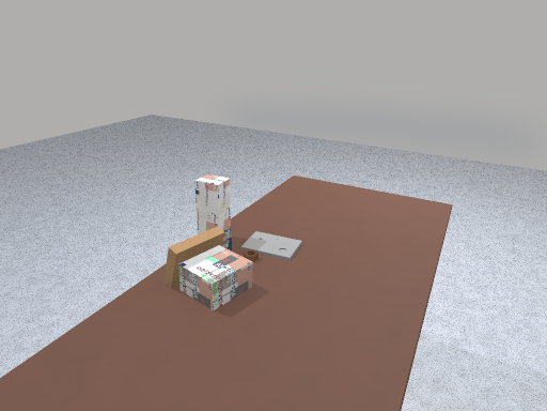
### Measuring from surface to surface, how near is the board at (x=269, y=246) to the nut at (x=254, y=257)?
approx. 14 millimeters

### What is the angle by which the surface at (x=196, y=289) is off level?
approx. 90°

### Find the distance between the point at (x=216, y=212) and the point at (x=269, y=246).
approx. 166 millimeters

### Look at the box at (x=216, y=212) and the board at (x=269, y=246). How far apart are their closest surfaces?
approx. 51 millimeters

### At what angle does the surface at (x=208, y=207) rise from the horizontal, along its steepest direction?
approx. 90°

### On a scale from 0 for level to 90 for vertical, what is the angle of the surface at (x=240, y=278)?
approx. 90°

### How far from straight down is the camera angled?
approx. 67°

